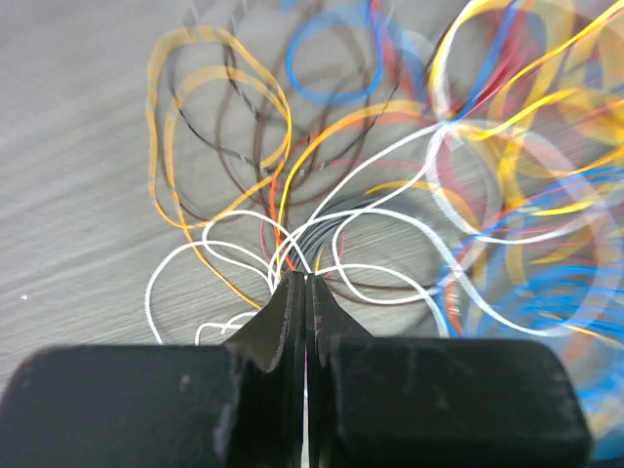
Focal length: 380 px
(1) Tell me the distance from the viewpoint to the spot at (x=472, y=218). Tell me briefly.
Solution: Looks like 9.8 in.
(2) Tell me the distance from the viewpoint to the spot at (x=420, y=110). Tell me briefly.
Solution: Looks like 9.5 in.
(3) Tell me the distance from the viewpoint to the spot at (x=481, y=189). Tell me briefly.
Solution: Looks like 9.7 in.
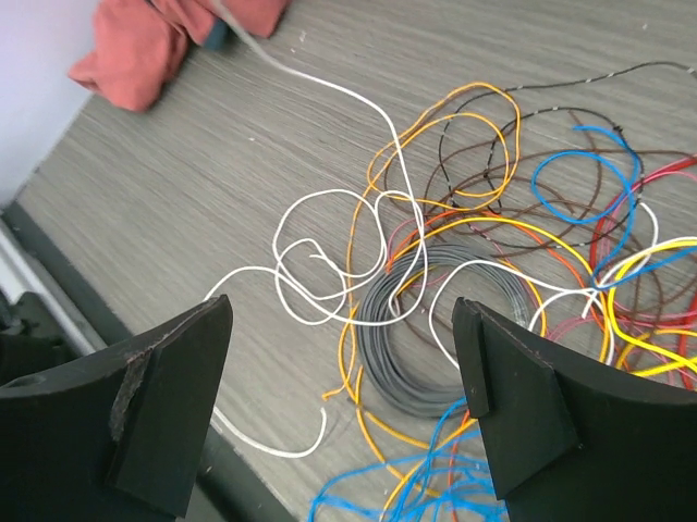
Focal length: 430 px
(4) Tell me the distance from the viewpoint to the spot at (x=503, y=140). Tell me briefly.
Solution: Looks like 12.5 in.
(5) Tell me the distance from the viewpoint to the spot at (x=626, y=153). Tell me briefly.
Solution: Looks like 11.3 in.
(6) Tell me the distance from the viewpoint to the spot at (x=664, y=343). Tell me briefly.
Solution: Looks like 9.8 in.
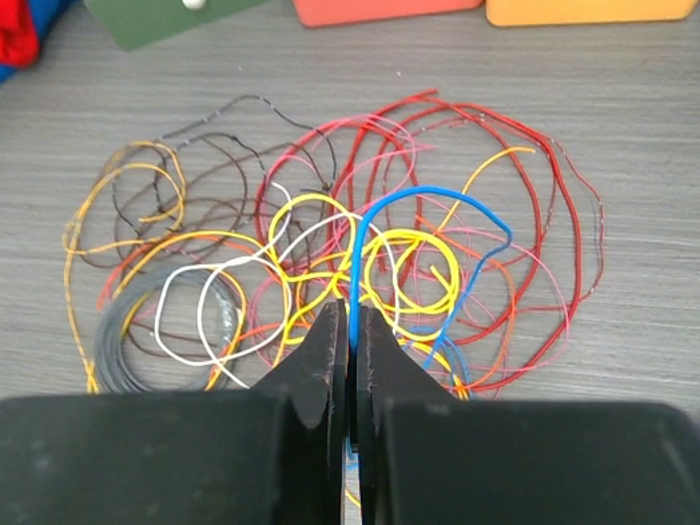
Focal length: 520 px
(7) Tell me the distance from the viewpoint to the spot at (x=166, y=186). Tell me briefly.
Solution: Looks like 18.5 in.
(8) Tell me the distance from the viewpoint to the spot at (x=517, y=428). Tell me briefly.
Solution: Looks like 1.3 in.
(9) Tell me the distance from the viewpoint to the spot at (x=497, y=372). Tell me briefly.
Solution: Looks like 14.7 in.
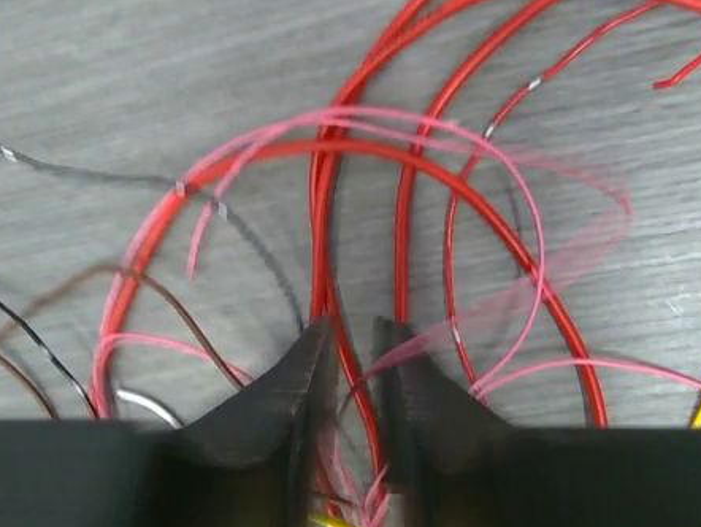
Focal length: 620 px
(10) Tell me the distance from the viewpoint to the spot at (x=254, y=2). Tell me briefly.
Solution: Looks like 6.2 in.
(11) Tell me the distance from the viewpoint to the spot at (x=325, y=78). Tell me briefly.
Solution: Looks like 6.2 in.
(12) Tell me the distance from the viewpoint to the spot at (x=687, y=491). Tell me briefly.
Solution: Looks like 1.2 in.
